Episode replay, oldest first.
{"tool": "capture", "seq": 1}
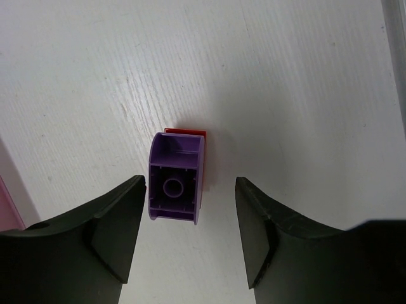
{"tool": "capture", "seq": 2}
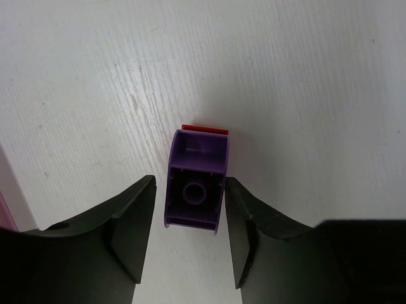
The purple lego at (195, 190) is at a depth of 14.3 centimetres.
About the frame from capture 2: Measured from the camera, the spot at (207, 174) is 13.9 centimetres away.
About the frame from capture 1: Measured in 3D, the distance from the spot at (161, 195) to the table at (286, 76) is 13.1 centimetres.
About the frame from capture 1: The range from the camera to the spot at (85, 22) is 20.0 centimetres.
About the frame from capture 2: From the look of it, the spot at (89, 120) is 19.8 centimetres from the camera.
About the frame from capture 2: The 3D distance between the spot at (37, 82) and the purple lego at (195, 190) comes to 15.6 centimetres.
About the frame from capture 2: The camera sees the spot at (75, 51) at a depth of 18.6 centimetres.
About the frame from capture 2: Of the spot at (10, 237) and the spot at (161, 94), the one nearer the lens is the spot at (10, 237).
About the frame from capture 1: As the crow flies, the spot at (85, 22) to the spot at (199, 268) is 24.1 centimetres.
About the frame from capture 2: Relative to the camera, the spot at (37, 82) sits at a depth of 19.4 centimetres.
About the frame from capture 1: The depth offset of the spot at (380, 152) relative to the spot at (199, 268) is -4.3 centimetres.
